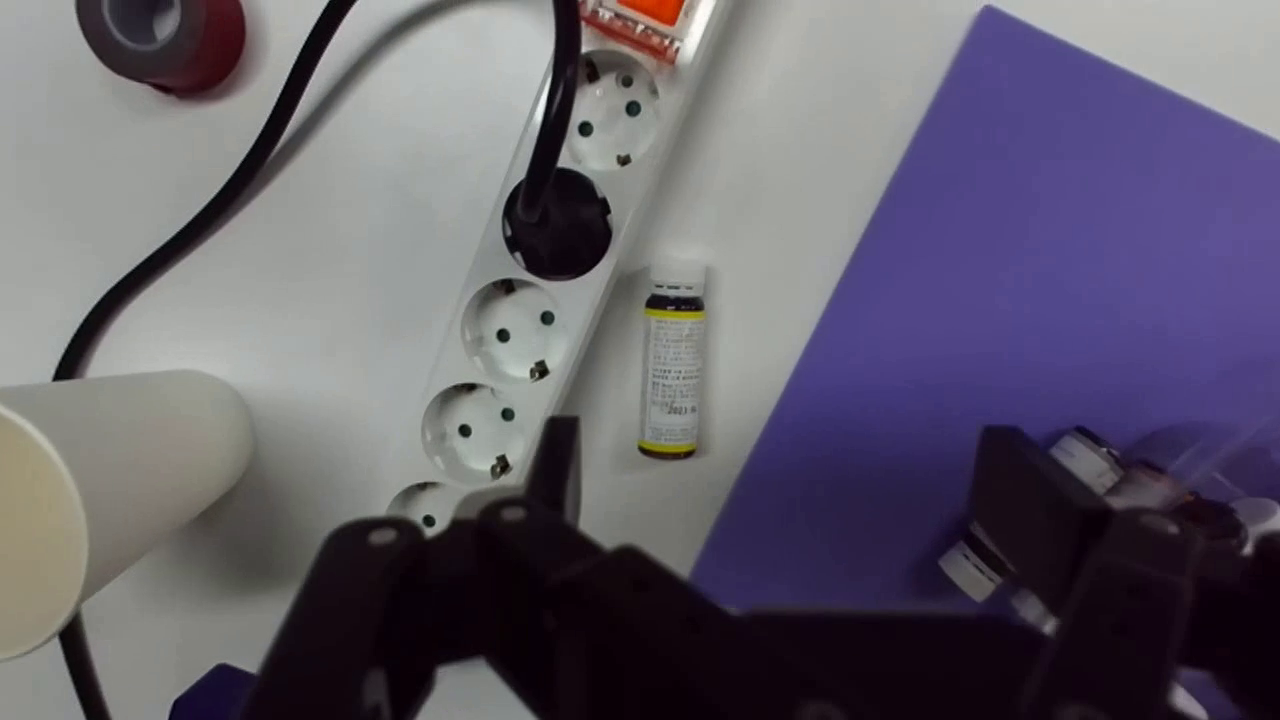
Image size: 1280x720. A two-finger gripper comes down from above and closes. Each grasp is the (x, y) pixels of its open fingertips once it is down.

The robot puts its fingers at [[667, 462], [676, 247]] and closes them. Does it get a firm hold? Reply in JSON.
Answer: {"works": true}

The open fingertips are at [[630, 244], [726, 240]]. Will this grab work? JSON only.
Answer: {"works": false, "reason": "slips"}

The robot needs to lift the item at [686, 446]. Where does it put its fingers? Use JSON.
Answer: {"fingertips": [[619, 354], [728, 361]]}

